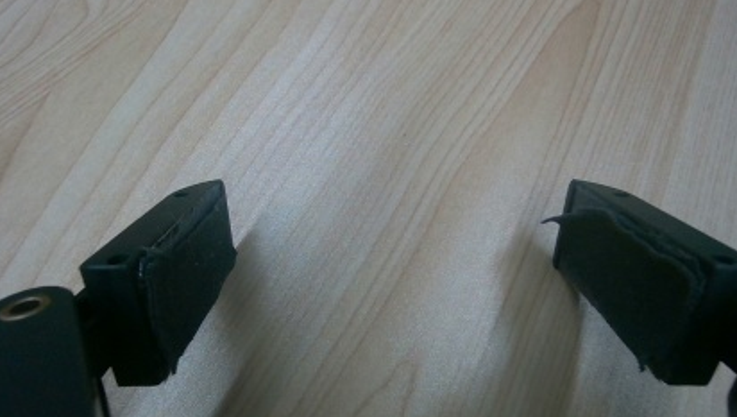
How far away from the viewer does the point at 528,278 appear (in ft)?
0.323

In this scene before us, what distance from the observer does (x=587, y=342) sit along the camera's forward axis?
92mm

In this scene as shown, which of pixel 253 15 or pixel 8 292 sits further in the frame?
pixel 253 15

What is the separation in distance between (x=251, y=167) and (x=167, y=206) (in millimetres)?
37

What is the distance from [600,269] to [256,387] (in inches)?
3.04

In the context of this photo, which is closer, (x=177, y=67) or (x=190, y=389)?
(x=190, y=389)

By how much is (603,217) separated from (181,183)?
104 millimetres

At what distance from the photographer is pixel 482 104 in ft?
0.398

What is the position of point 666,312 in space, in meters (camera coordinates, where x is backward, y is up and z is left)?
(-0.062, -0.016, -0.047)

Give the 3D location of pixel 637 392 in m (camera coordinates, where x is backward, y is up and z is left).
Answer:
(-0.088, -0.042, -0.061)

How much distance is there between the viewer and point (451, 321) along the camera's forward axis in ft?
0.308

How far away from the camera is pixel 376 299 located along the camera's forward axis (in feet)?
0.314

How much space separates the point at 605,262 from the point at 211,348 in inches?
3.42

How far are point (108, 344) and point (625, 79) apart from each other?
15.5cm

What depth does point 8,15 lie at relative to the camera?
0.135m

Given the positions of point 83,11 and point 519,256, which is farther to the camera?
point 83,11

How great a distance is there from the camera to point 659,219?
0.070 m

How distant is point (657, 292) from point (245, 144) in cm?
10.3

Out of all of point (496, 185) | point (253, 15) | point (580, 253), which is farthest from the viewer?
point (253, 15)

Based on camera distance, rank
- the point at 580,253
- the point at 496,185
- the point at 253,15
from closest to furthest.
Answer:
the point at 580,253 → the point at 496,185 → the point at 253,15

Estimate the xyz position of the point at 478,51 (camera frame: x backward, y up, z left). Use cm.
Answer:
(-13.0, 5.3, -3.7)

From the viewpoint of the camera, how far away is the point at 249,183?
108 mm

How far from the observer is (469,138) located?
11.6 centimetres
